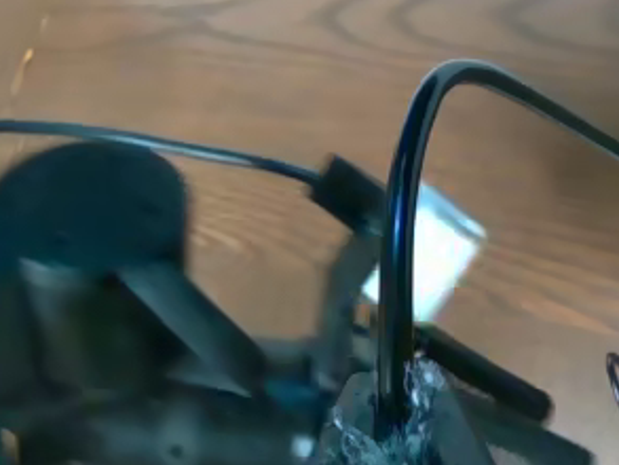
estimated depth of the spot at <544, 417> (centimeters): 30.0
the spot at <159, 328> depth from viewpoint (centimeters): 20.8
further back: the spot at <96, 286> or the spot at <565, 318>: spot at <565, 318>
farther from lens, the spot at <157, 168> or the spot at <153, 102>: spot at <153, 102>
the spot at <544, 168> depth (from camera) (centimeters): 51.6
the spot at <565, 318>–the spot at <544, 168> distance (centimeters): 11.7
